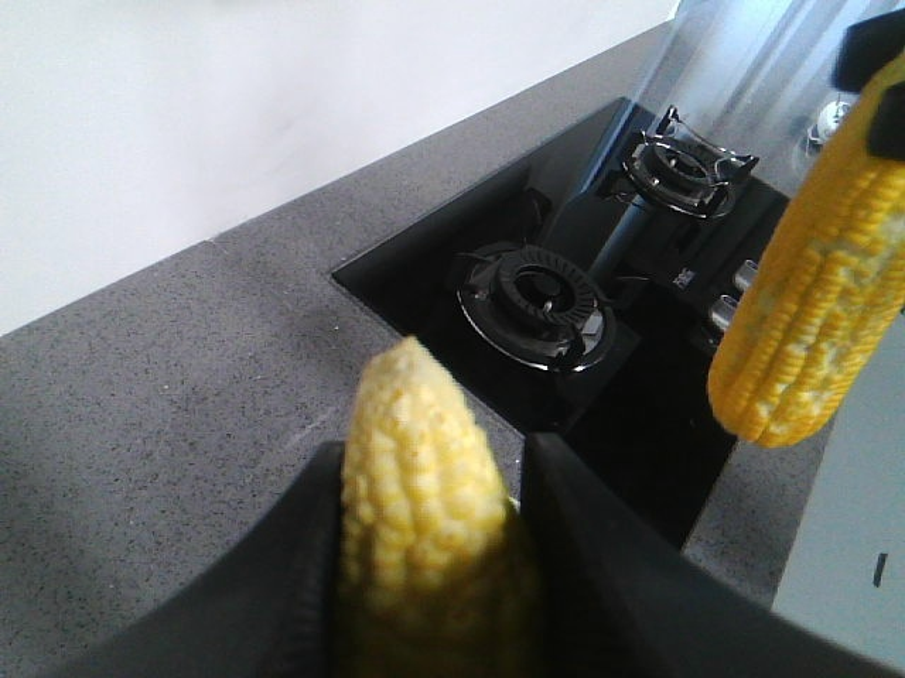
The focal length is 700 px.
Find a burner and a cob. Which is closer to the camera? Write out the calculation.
Burner: at (539, 310), depth: about 69.4 cm
Cob: at (439, 596), depth: about 9.1 cm
Depths: 9.1 < 69.4
Answer: cob
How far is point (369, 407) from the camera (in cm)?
10.5
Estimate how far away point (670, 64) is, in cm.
134.2
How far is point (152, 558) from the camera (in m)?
0.465
